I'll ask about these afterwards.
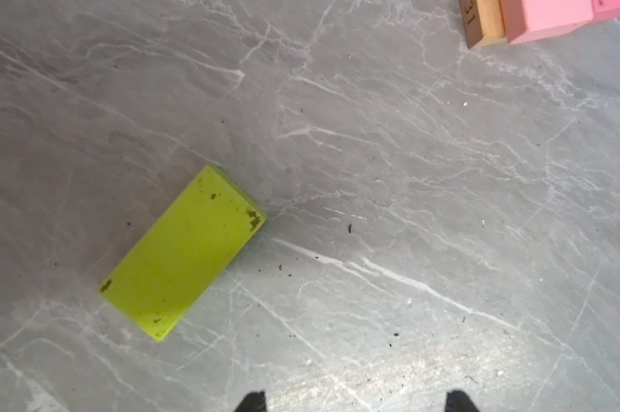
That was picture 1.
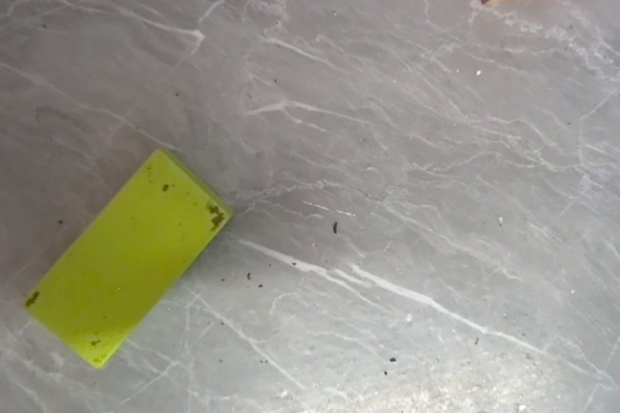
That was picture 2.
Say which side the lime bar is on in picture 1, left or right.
left
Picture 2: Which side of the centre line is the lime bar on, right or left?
left
